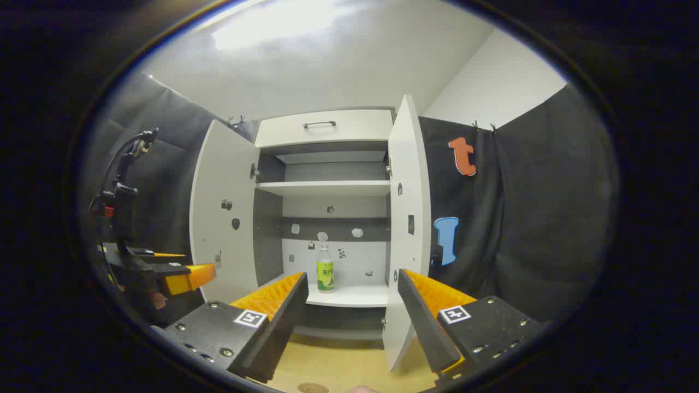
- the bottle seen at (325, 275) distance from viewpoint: 60.7 centimeters
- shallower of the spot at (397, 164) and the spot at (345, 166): The spot at (397, 164)
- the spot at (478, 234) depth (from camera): 80.7 centimeters
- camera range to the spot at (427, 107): 203.9 centimeters
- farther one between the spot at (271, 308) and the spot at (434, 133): The spot at (434, 133)
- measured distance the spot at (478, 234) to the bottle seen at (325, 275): 87.4 centimeters
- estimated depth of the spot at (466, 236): 81.8 centimeters
